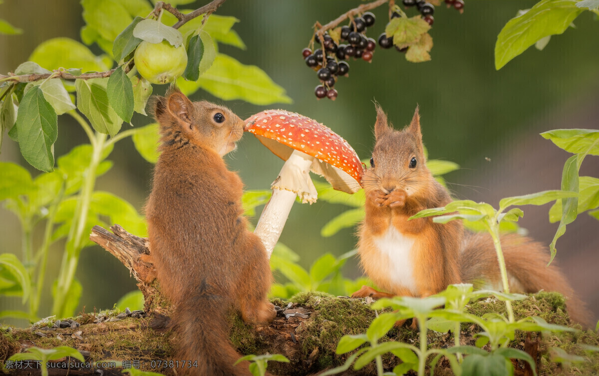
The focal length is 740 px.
Q: Compute the depth of the green apple in camera coordinates. Give it in centimeters. Answer in JSON.
A: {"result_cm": 59.7}
Q: need distance the green apple seen at 159,61 to the fly agaric mushroom seen at 298,164
Give it in centimeters. Answer in JSON.
A: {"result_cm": 19.1}
Q: Confirm or deny: the fly agaric mushroom is wider than 8.6 cm. Answer in JSON.
A: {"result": true}
